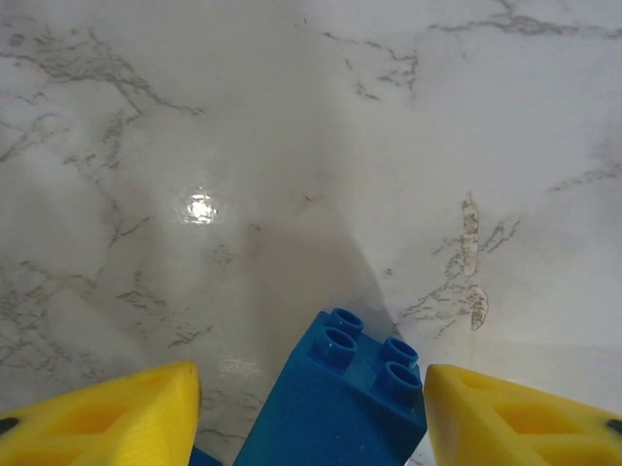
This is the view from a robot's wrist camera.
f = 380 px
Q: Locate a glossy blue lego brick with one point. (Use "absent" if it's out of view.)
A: (335, 408)
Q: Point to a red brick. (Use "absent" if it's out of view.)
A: absent
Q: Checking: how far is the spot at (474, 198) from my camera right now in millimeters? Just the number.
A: 100
